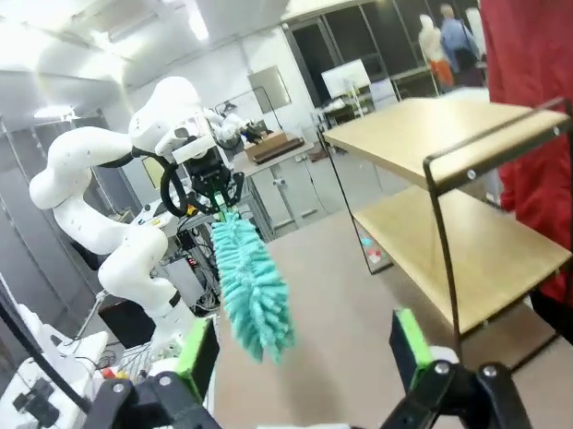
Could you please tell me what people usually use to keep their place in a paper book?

A bookmark.

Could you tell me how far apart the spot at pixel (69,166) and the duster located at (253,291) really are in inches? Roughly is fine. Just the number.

29

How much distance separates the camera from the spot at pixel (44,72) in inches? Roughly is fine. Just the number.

100

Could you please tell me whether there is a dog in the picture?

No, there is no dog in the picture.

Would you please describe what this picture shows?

A white robot arm holds a fluffy turquoise duster over a table beside a two-tier wooden shelf with a dark metal frame, in a brightly lit room that looks like a lab.

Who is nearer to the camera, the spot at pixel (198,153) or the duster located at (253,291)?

duster located at (253,291)

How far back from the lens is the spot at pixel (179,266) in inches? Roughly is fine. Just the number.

95

